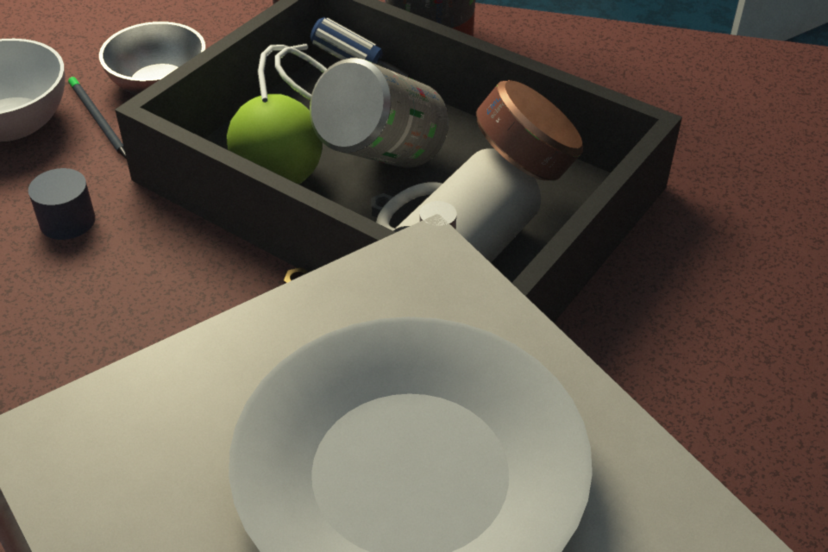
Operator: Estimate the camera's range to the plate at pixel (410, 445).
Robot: 18.3 in.
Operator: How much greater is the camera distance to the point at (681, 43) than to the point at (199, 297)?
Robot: The point at (681, 43) is farther by 9.9 in.
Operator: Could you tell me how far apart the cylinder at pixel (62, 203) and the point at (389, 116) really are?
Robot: Estimated: 10.5 in.
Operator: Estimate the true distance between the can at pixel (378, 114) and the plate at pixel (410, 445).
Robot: They're about 16.4 in apart.
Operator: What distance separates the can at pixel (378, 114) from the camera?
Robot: I'd say 32.6 in.
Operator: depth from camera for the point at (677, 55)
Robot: The depth is 42.1 in.
